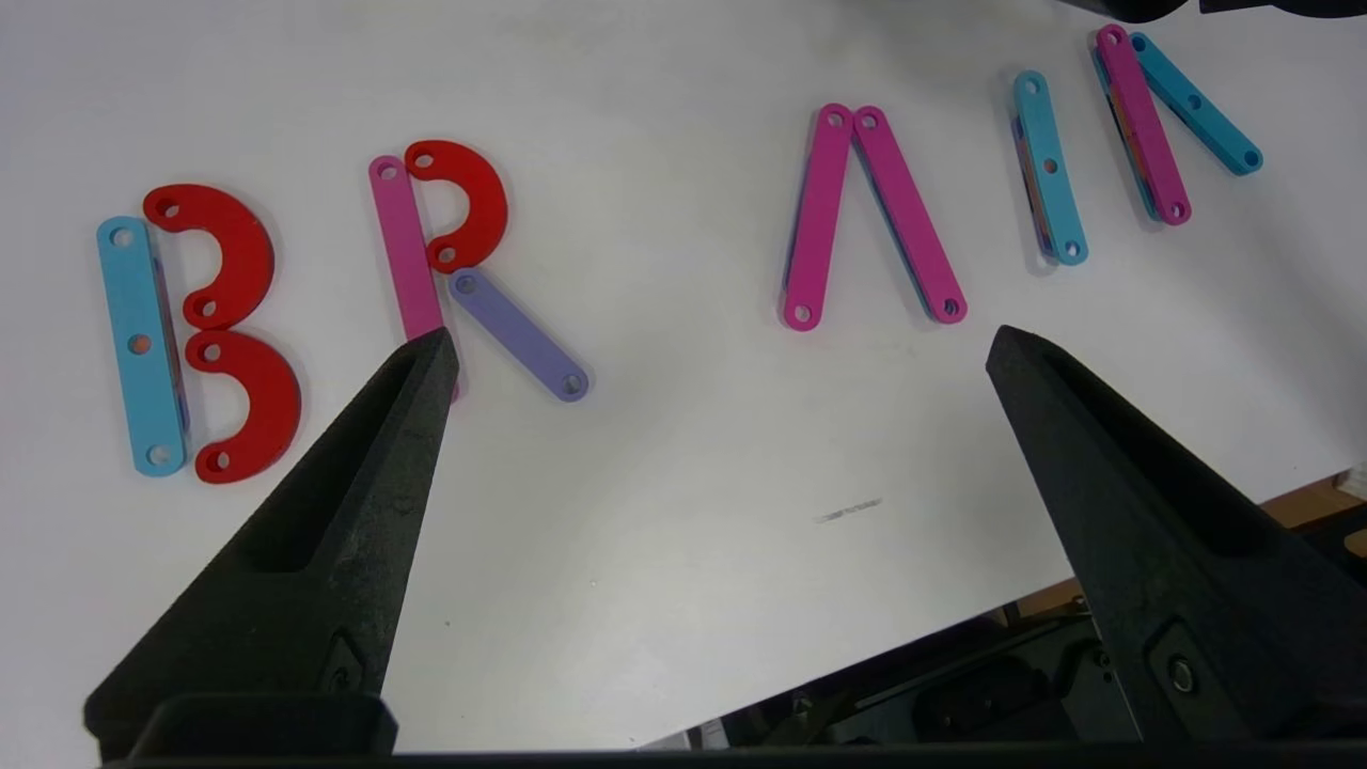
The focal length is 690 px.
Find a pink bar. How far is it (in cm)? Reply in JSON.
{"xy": [894, 185], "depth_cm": 38.3}
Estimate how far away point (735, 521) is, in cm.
35.1
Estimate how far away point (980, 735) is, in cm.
41.9
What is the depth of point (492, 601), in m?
0.327
